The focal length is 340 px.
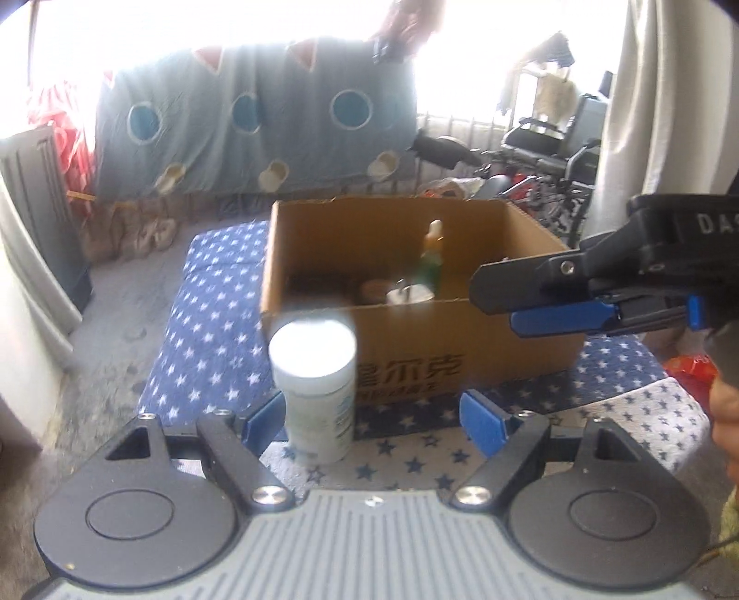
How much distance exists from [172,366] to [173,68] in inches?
68.95

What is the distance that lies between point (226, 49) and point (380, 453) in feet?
6.168

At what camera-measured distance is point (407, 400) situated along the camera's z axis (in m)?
0.316

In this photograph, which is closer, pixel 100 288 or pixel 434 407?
pixel 434 407

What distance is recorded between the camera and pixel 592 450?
0.068 m

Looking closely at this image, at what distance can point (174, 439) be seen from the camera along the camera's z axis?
8.2 centimetres

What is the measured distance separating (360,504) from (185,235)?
6.485ft

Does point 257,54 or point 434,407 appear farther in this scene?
point 257,54

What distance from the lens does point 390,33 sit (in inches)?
41.89

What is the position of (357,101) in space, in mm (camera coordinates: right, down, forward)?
(-80, -1125, 1580)

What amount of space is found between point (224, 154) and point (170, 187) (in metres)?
0.364

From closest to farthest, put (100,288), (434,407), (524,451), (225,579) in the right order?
(225,579), (524,451), (434,407), (100,288)

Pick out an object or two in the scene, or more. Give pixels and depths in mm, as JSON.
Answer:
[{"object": "brown cardboard box", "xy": [462, 350], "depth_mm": 285}, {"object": "upright white plastic bottle", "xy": [317, 387], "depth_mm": 195}]

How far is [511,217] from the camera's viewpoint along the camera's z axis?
44.3cm

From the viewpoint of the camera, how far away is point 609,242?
0.310ft

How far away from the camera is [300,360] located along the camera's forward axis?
0.201 metres

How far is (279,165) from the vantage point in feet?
5.554

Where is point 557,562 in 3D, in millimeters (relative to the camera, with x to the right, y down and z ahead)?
(29, 39, 37)
